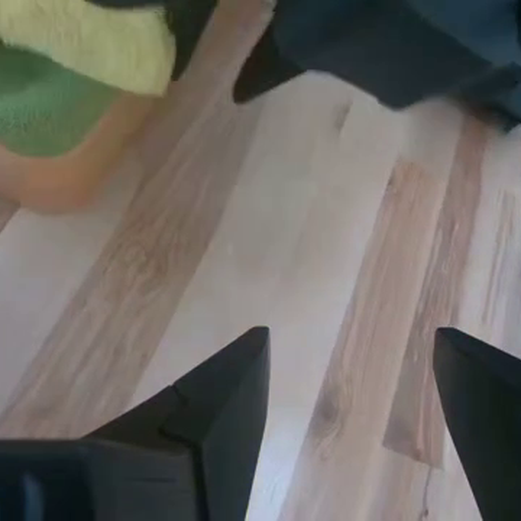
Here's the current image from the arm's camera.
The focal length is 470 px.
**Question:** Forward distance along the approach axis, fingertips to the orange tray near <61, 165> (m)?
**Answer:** About 0.095 meters, forward only.

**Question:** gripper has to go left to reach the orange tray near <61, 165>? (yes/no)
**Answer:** yes

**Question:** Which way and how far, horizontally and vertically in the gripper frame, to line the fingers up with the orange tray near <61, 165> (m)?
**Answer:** Move 0.111 meters to the left and 0.026 meters up.

